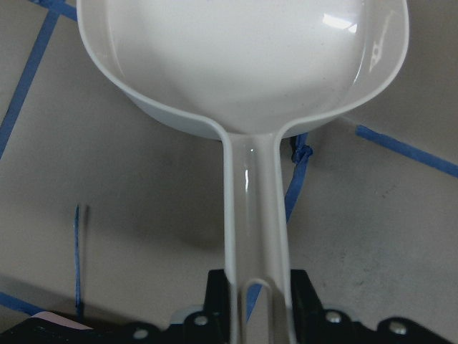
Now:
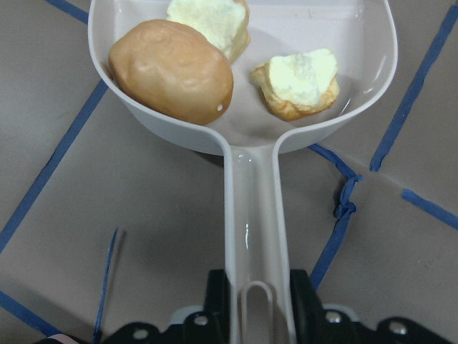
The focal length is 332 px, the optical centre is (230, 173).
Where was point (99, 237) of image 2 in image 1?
[63, 215]
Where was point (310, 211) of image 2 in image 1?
hidden
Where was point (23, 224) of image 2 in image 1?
out of view
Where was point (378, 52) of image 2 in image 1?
out of view
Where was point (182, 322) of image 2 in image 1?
on the gripper
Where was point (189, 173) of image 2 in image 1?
[143, 137]
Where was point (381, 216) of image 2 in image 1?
[338, 155]
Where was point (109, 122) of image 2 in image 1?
[50, 96]
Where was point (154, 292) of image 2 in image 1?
[127, 258]
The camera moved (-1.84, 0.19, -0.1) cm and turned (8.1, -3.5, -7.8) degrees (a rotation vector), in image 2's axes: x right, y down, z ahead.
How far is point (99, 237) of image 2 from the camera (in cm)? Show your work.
In image 1: (63, 215)
Lens distortion: small
With the camera's turn undone = (63, 215) rotated by (-8.1, 3.5, 7.8) degrees = (77, 240)
Shift in x = 77 - 99 = -22 px
Pixels from centre = 77 - 230 = -153 px
Depth = (focal length × move right - pixels from centre × move ahead) / shift = (332 × (-1.84) - (-153) × (-0.1)) / (-22) = (-610.88 - 15.3) / (-22) = -626.18 / (-22) = 28.5 cm
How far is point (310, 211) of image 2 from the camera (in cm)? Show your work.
In image 1: hidden, so can't triangulate
Estimated depth ≈ 27.6 cm
